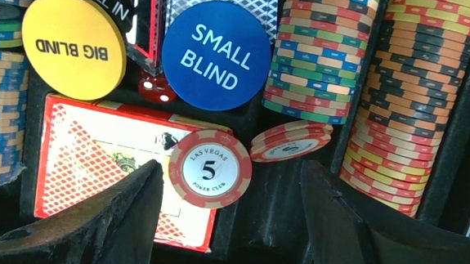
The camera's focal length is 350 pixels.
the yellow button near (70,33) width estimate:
0.05 metres
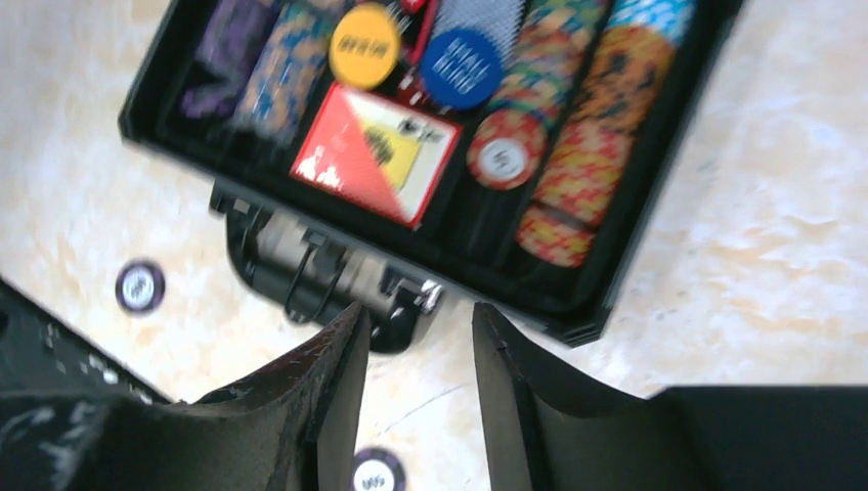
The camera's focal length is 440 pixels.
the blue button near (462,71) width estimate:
0.05 metres
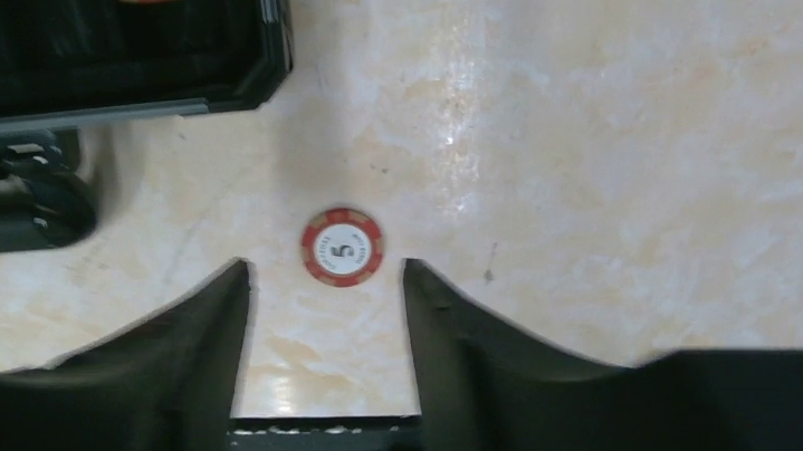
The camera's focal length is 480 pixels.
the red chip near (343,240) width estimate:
0.04 metres
